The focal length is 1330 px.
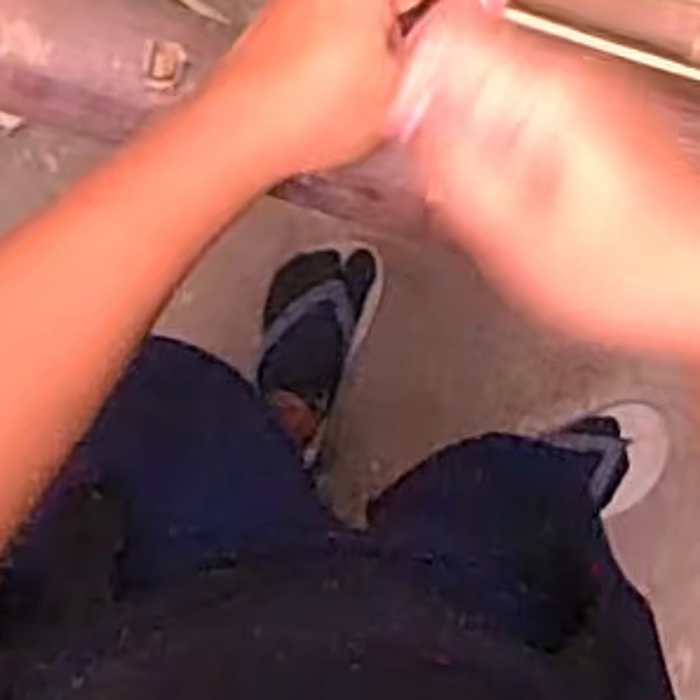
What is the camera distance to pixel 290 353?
1501 mm

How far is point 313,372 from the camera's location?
1503 millimetres

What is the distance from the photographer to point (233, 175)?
51.3 centimetres

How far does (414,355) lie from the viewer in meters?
1.50

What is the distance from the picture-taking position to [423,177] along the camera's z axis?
39.6 centimetres

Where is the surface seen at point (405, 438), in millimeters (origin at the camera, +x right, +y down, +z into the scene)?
(63, 98, 1505)

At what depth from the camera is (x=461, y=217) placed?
1.285 ft

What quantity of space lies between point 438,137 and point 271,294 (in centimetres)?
110.1

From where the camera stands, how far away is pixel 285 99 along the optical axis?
518mm

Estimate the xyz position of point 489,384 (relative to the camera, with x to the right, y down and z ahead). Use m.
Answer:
(0.156, 0.038, 1.480)

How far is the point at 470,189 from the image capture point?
1.275ft

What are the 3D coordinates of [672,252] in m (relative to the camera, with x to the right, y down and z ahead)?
(0.095, -0.028, 0.383)

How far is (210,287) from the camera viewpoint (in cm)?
148.0
